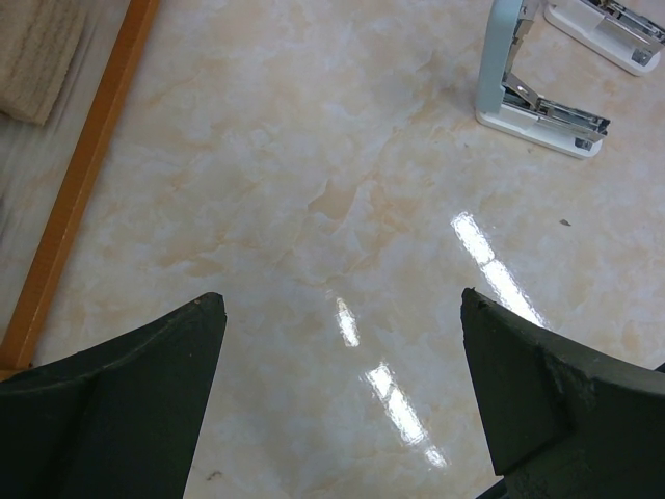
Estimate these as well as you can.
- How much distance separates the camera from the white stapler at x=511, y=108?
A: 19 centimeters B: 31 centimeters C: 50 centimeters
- B
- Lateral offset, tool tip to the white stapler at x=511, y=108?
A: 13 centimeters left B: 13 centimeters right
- B
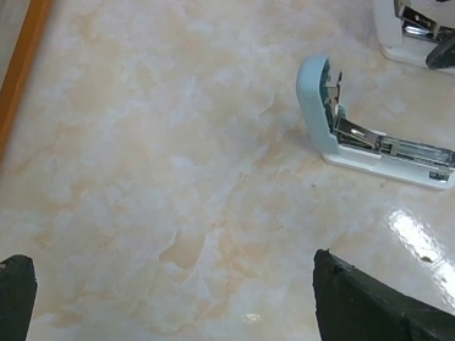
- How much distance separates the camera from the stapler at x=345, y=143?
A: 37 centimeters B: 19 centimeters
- A
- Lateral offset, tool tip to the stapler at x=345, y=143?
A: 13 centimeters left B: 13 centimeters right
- B
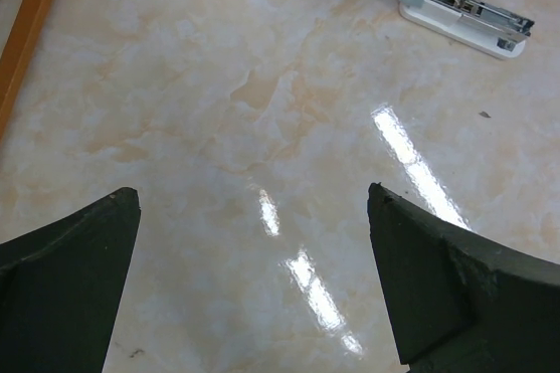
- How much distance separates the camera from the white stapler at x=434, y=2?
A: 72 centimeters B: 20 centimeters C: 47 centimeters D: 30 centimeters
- D
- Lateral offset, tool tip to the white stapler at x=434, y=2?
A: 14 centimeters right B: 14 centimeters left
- A
